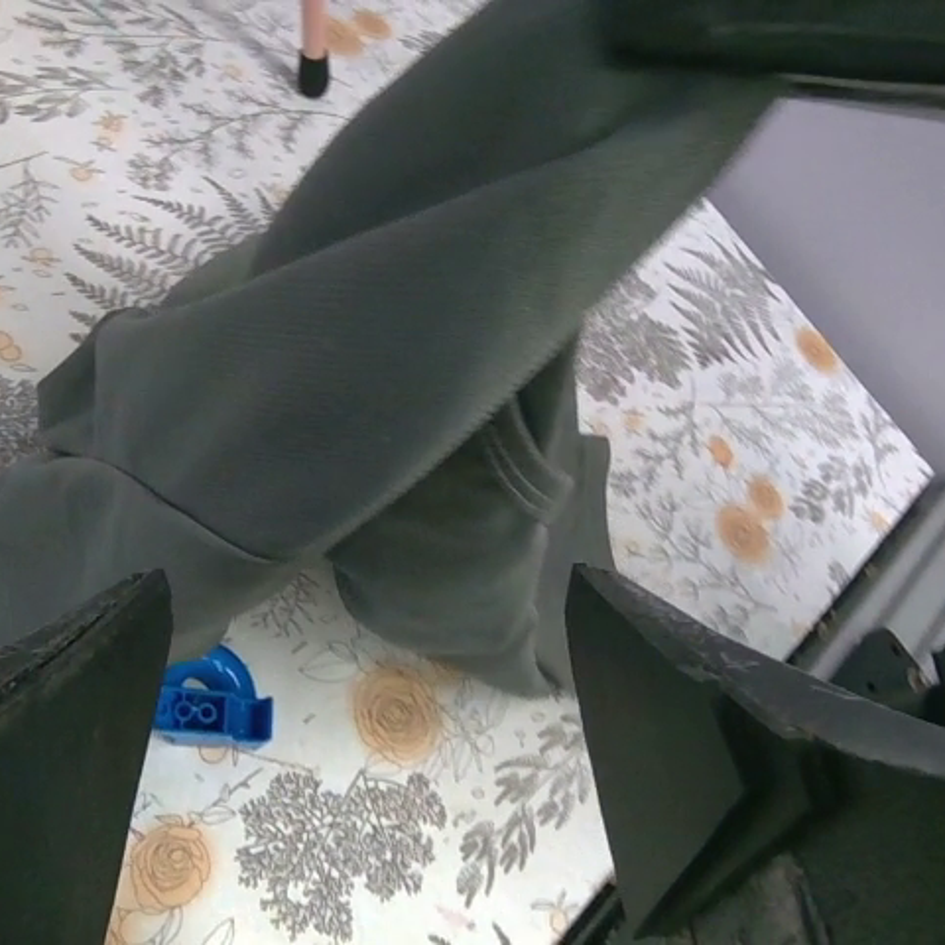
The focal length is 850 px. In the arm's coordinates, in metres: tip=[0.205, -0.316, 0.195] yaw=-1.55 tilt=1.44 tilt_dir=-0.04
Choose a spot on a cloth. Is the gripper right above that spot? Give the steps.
Cloth: at (408, 375)
Where the gripper would land: (140, 789)
Gap right in the image ≈ -0.011 m (measured in the arm's xy plane; from this camera angle, the point appears right of the landing spot)
Gap up in the image ≈ 0.017 m
Image right, in the arm's axes = (cos(yaw), sin(yaw)) = (cos(-1.55), sin(-1.55)) = (0.021, -1.000)
Image up, in the arm's axes = (-sin(yaw), cos(yaw)) = (1.000, 0.021)
Move = gap right · image right + gap up · image up = -0.011 · (0.021, -1.000) + 0.017 · (1.000, 0.021) = (0.017, 0.011) m
Target = tip + move = (0.205, -0.316) + (0.017, 0.011) = (0.222, -0.305) m
Length of the move = √(0.017² + 0.011²) = 0.02025 m
Lined up (within 0.02 m)? 0.02025 ≥ 0.02, so no
